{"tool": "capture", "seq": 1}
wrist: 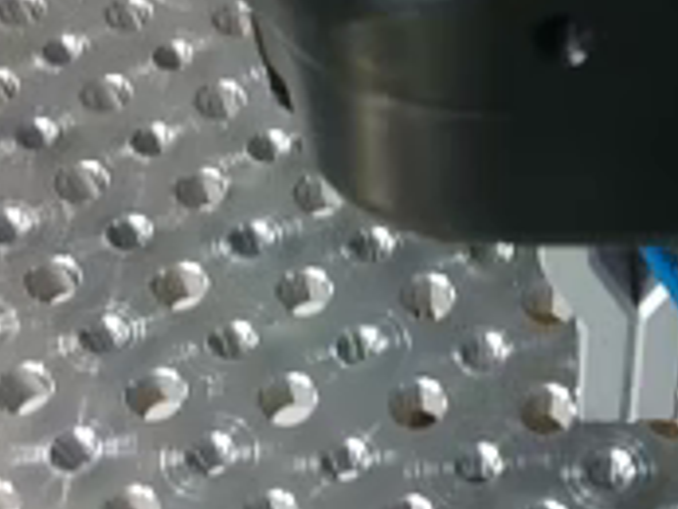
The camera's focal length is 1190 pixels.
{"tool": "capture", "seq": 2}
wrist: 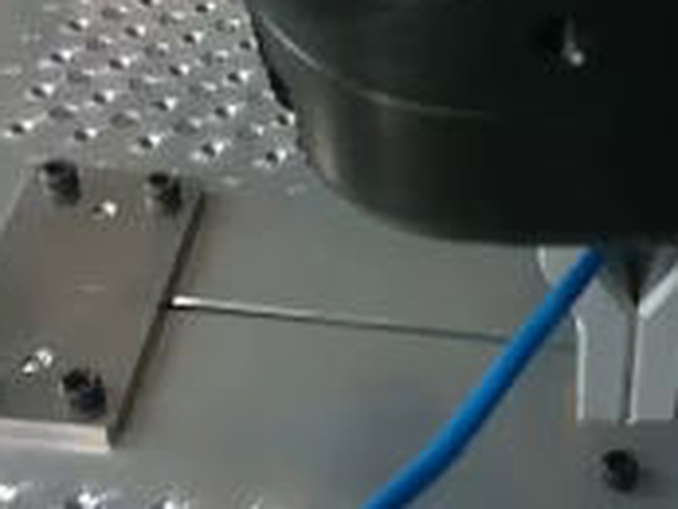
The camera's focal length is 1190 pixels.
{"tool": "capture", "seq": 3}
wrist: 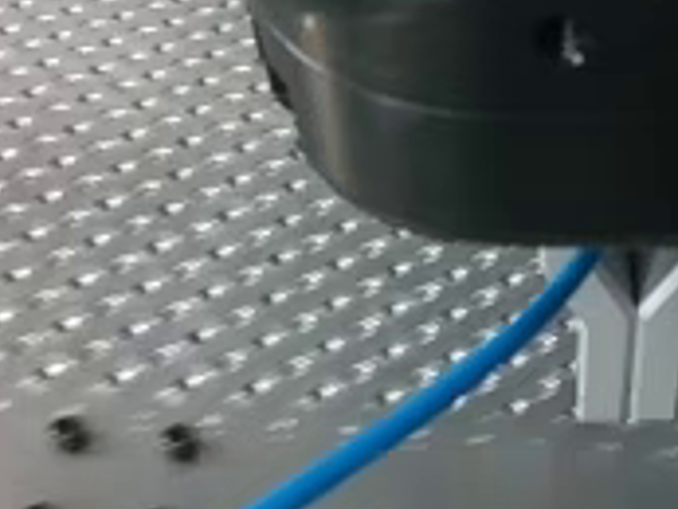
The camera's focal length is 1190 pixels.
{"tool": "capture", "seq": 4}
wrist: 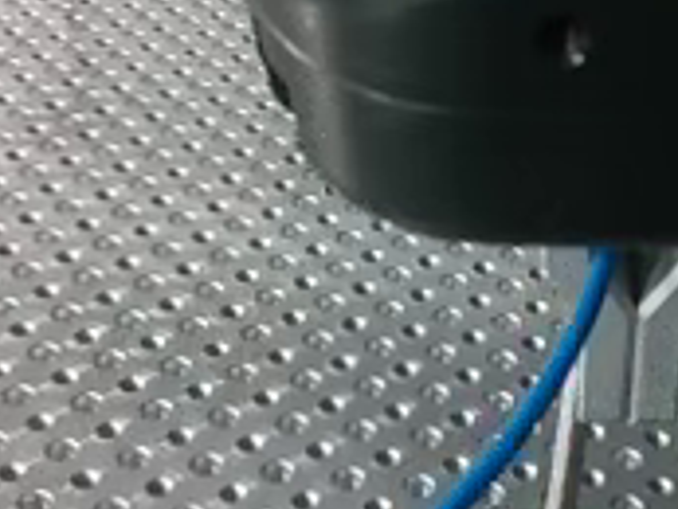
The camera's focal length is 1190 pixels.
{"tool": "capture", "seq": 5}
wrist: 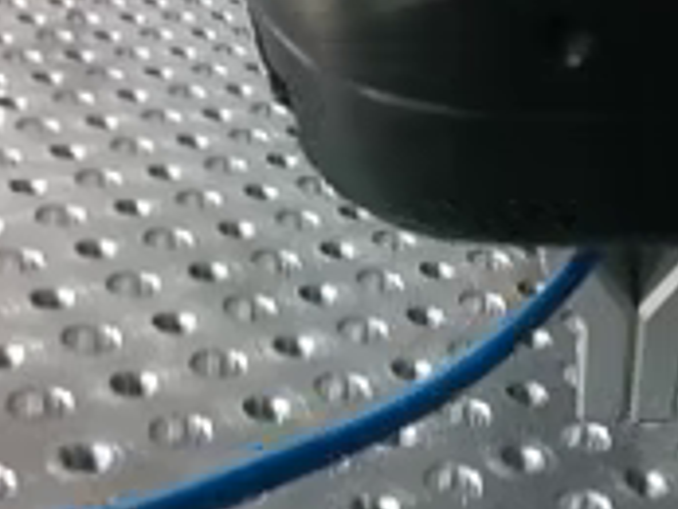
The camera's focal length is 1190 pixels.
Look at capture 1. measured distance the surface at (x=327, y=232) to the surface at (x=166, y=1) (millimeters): 63
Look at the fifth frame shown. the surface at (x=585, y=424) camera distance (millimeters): 194
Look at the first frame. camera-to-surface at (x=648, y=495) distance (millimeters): 173
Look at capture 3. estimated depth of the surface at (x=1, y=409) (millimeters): 362
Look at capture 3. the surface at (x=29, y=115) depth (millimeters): 471
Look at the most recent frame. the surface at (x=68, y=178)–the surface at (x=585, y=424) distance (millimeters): 119
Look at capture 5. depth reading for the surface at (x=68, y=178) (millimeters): 252
